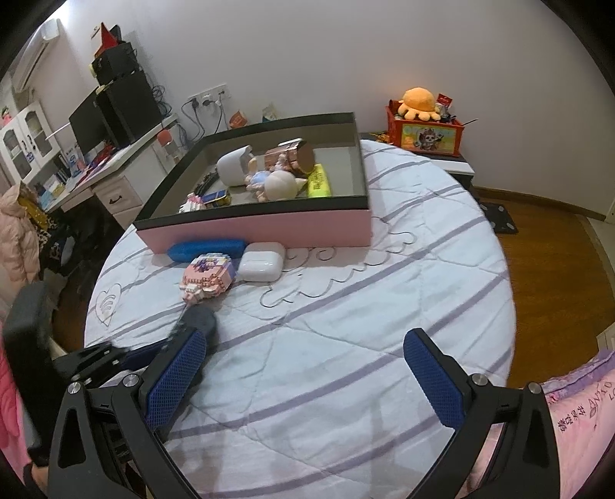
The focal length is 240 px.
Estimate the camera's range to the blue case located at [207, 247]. 24.0 cm.
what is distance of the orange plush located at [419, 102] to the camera 71.6 cm.
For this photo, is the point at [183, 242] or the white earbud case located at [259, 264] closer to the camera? The white earbud case located at [259, 264].
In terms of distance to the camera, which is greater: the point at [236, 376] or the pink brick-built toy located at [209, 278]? The pink brick-built toy located at [209, 278].
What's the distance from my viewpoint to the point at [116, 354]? 15.1 cm.
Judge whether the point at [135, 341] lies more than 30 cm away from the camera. No.
